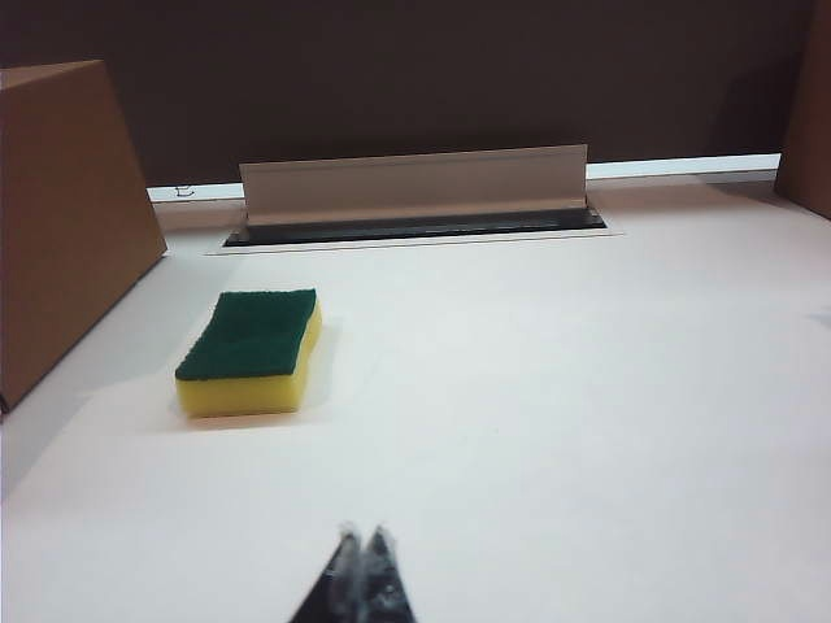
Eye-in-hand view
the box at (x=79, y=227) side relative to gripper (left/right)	left
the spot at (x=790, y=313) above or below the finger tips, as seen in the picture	above
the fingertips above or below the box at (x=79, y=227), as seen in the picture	below
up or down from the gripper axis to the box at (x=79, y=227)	down
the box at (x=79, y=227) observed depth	43.9 cm
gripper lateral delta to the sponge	9.9 cm to the left
